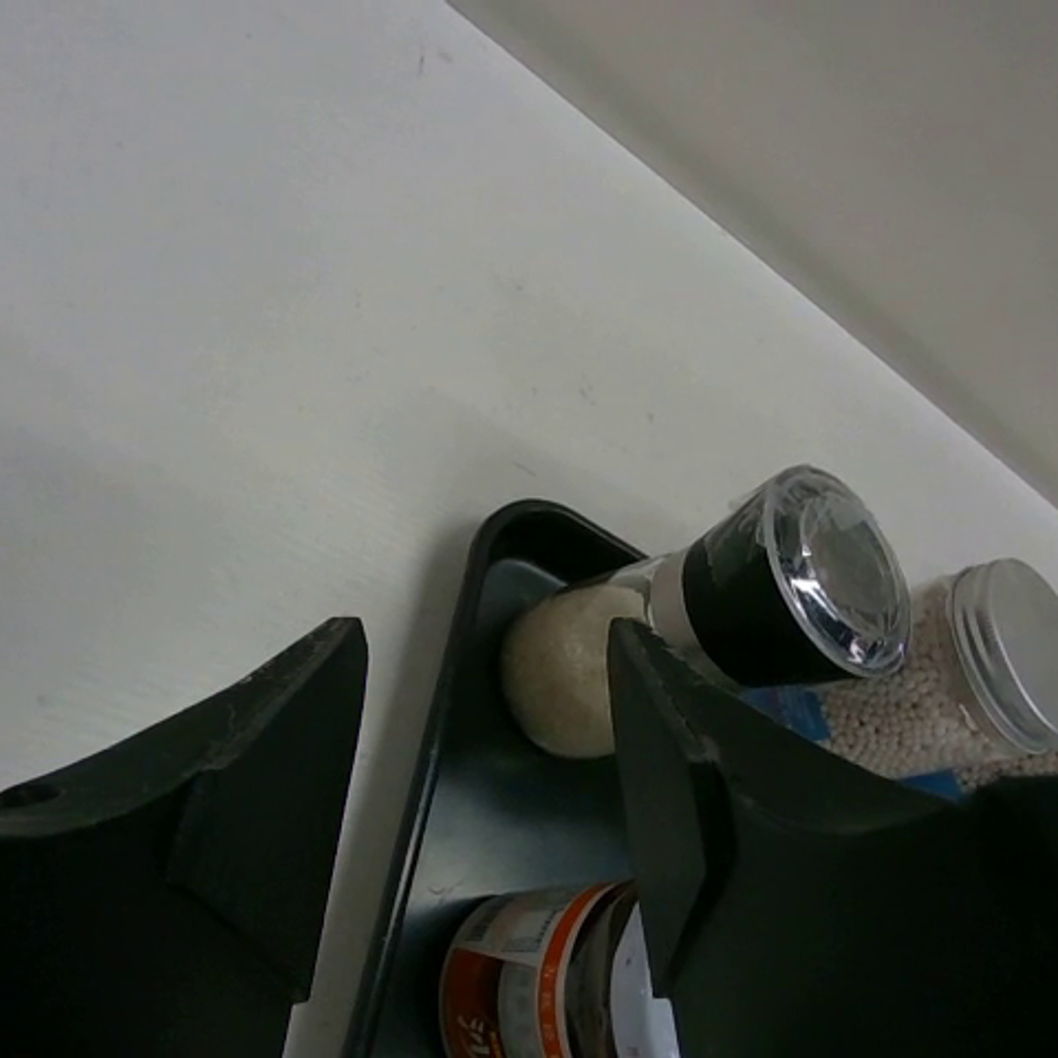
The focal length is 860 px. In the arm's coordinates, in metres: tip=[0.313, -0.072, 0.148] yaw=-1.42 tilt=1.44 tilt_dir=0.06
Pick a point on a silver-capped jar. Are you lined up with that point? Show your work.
Silver-capped jar: pixel (990, 688)
Where the gripper would land if it went straight down: (208, 792)
Offset right in the image ~ 0.169 m
Offset up in the image ~ 0.025 m
Image right, in the arm's axes = (cos(yaw), sin(yaw)) = (cos(-1.42), sin(-1.42)) = (0.150, -0.989)
Image up, in the arm's axes = (-sin(yaw), cos(yaw)) = (0.989, 0.150)
Move = offset right * image right + offset up * image up = 0.169 * (0.150, -0.989) + 0.025 * (0.989, 0.150) = (0.050, -0.163) m
Goal = tip + move = (0.313, -0.072) + (0.050, -0.163) = (0.363, -0.235) m
Length of the move = sqrt(0.050**2 + (-0.163)**2) = 0.170 m
Lined up (within 0.02 m)? 0.170 >= 0.02, so no
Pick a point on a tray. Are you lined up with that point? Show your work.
Tray: pixel (505, 816)
Where the gripper would land if it went straight down: (208, 792)
Offset right in the image ~ 0.103 m
Offset up in the image ~ 0.007 m, after correcting for the viewing angle (in raw pixels, the point is below the landing spot)
Image right, in the arm's axes = (cos(yaw), sin(yaw)) = (cos(-1.42), sin(-1.42)) = (0.150, -0.989)
Image up, in the arm's axes = (-sin(yaw), cos(yaw)) = (0.989, 0.150)
Move = offset right * image right + offset up * image up = 0.103 * (0.150, -0.989) + 0.007 * (0.989, 0.150) = (0.022, -0.101) m
Goal = tip + move = (0.313, -0.072) + (0.022, -0.101) = (0.335, -0.173) m
Length of the move = sqrt(0.022**2 + (-0.101)**2) = 0.103 m
Lined up (within 0.02 m)? 0.103 >= 0.02, so no
